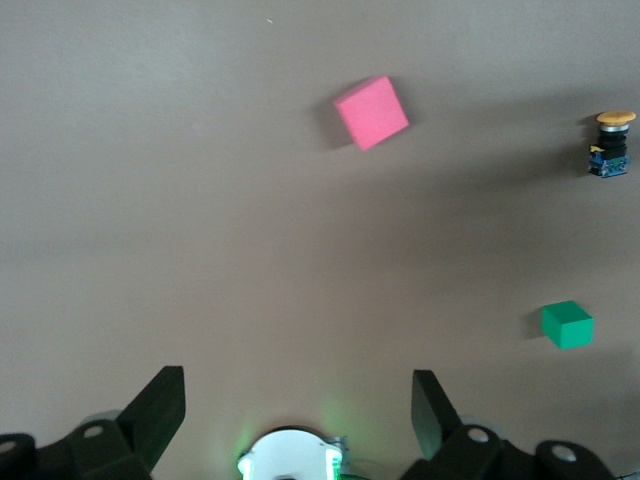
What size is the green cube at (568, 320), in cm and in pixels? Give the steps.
Actual span ≈ 7.3 cm
Endpoints: (568, 301), (568, 348)
Span in pixels = 348 - 301 = 47 px
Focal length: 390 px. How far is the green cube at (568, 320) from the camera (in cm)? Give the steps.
Depth = focal length × actual span / span in pixels = 390 × 7.3 / 47 = 60.6 cm
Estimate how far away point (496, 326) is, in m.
0.633
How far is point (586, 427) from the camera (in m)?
0.748
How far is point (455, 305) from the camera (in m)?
0.610
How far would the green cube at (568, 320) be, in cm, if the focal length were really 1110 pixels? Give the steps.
Depth = focal length × actual span / span in pixels = 1110 × 7.3 / 47 = 172.4 cm
